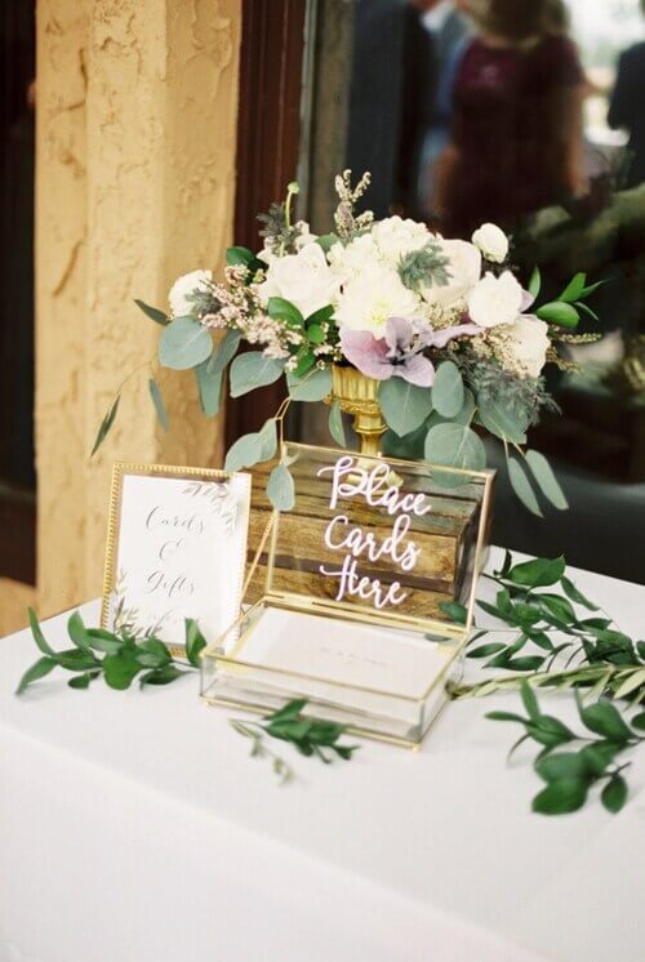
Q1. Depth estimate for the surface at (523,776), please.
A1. The surface at (523,776) sits about 53 in away.

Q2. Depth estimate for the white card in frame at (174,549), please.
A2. The white card in frame at (174,549) sits about 60 in away.

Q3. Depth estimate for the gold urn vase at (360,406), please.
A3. The gold urn vase at (360,406) sits about 63 in away.

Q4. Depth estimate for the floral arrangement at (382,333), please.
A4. The floral arrangement at (382,333) sits about 59 in away.

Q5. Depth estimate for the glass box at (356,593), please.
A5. The glass box at (356,593) sits about 60 in away.

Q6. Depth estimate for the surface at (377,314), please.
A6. The surface at (377,314) sits about 59 in away.

